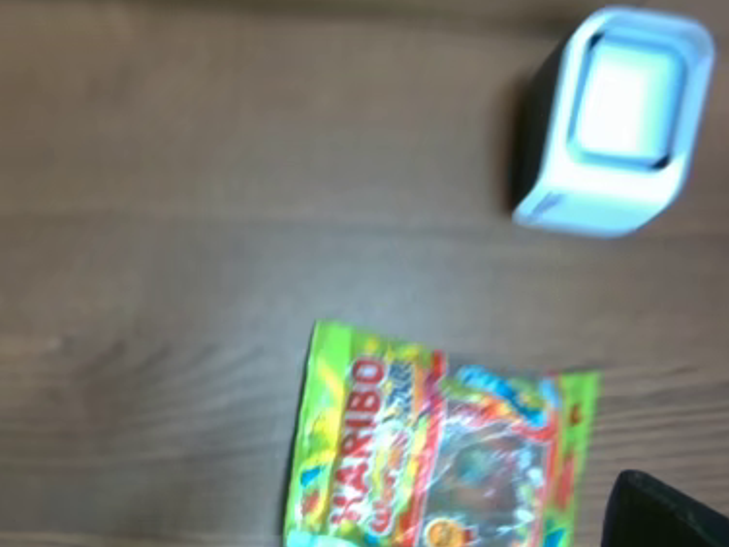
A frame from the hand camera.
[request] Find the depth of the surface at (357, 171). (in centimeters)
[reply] 46
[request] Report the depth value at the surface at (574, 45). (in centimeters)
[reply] 42
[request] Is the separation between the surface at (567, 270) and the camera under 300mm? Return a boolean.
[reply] False
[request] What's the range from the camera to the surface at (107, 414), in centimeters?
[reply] 39
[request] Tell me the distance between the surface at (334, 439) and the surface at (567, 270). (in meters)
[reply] 0.21
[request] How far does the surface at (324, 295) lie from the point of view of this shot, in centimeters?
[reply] 44
